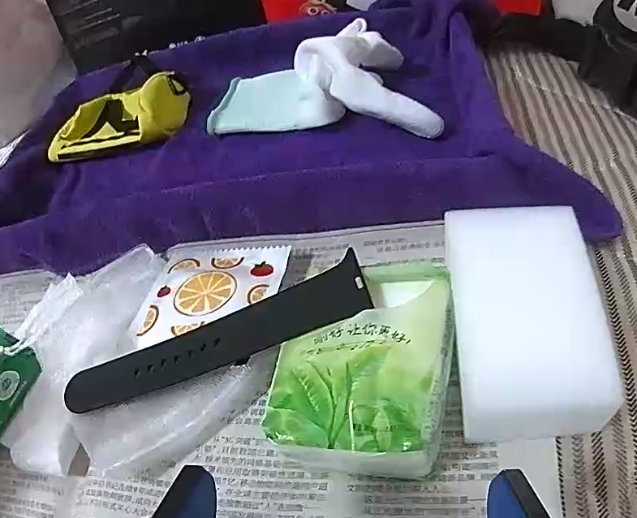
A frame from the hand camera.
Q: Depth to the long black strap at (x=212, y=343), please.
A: 7.3 inches
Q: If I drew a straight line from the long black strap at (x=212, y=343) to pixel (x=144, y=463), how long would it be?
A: 2.1 inches
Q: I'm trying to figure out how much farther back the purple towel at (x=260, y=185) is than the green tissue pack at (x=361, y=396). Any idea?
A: 2.7 inches
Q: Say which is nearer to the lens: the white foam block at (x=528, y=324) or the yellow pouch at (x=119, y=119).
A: the white foam block
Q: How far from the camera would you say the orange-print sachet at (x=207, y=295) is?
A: 8.2 inches
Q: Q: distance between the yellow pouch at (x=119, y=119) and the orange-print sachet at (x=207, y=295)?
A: 8.0 inches
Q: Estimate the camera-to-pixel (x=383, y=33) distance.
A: 13.5 inches
